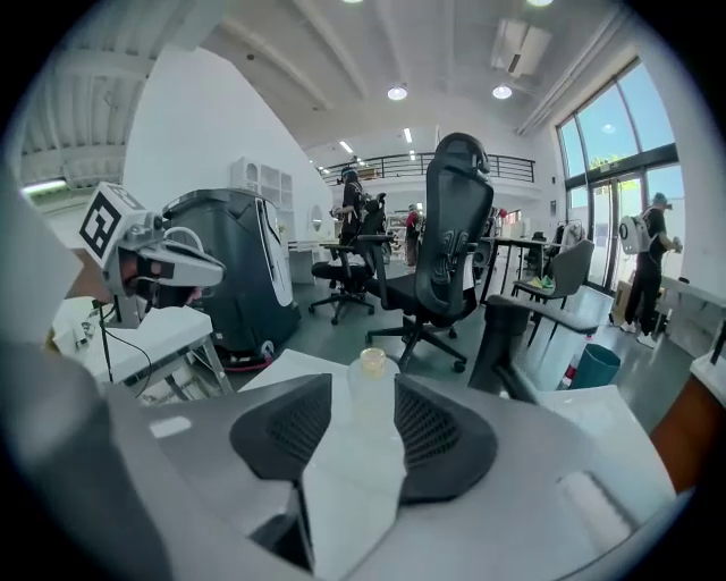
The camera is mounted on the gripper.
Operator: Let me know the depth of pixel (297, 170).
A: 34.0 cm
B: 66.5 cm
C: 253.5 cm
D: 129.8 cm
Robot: C
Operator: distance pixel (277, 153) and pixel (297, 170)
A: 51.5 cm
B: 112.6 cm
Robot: A
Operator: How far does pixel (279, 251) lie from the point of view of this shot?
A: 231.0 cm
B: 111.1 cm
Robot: B
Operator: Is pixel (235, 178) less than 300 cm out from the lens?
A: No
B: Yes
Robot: B
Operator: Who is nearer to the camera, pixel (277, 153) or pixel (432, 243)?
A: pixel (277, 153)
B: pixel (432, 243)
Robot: B
